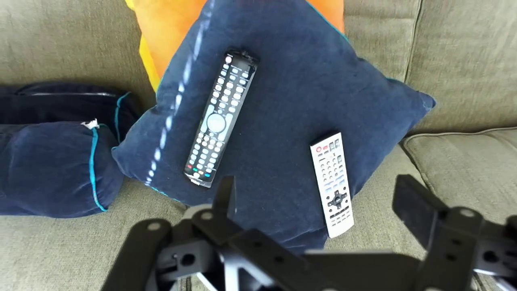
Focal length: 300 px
**Find the grey remote at (x=332, y=186) in the image. Is the orange pillow at (x=169, y=32) to the right or left of it?
A. left
B. right**
A.

**The orange pillow at (x=169, y=32) is where the navy pillow at (x=279, y=105) has to end up. Which way does it move, left or right?
A. right
B. left**
B.

**Is the width of the grey remote at (x=332, y=186) shorter than 25 millimeters?
A. No
B. Yes**
A.

